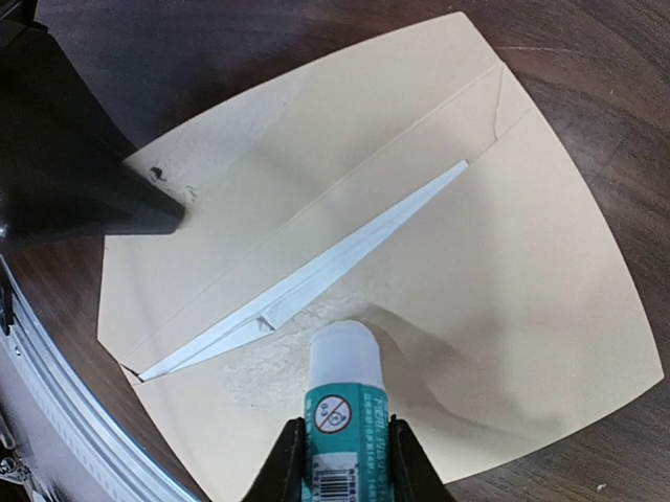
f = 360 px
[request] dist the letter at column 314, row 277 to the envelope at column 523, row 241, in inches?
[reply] ~2.5 in
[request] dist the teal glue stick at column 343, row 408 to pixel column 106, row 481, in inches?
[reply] ~11.6 in
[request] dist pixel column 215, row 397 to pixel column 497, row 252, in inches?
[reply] ~5.0 in
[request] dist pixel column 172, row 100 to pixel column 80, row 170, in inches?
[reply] ~2.7 in
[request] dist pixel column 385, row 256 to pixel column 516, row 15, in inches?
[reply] ~3.3 in
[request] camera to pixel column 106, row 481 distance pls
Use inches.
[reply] Maybe 8.5 in.
